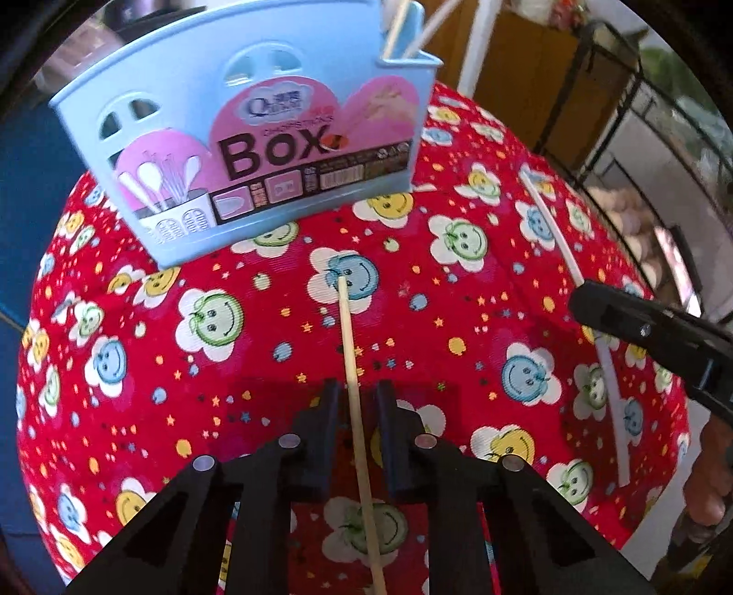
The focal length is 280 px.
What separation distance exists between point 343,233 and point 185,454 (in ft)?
0.476

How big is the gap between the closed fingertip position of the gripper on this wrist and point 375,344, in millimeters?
21

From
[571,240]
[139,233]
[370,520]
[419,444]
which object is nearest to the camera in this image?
[419,444]

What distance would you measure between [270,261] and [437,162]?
0.172 meters

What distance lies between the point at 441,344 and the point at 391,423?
59 millimetres

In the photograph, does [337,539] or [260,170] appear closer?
[337,539]

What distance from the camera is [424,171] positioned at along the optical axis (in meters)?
0.207

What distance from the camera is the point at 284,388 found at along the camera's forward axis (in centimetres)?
12.2

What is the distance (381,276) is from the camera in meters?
0.149

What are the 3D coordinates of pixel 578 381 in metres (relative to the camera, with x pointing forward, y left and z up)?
(0.124, -0.126, -0.039)

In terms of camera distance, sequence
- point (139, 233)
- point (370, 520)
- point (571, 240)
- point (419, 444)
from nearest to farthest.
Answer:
1. point (419, 444)
2. point (370, 520)
3. point (139, 233)
4. point (571, 240)

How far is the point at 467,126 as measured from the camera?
0.822 ft

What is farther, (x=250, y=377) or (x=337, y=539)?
(x=250, y=377)

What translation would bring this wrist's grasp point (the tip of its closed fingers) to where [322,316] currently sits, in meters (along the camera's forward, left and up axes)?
(0.006, 0.018, 0.034)

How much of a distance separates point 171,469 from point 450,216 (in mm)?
212

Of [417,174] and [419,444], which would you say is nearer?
[419,444]

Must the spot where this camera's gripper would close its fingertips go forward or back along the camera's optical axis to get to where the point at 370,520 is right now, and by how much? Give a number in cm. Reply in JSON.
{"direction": "back", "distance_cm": 3.3}

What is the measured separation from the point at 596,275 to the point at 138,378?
306 mm

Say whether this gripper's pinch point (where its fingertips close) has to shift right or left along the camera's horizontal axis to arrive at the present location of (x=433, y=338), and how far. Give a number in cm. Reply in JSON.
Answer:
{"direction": "right", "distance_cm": 3.6}

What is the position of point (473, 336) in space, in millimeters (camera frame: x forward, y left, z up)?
(138, -58, -12)

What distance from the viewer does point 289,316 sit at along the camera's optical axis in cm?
13.4

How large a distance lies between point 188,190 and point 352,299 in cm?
10.1

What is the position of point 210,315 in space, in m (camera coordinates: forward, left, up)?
(0.127, 0.074, -0.001)

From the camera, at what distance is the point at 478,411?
4.76 inches

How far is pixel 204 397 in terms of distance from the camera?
11.7 cm

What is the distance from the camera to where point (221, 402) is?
0.383 feet

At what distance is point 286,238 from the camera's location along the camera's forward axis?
0.148 m
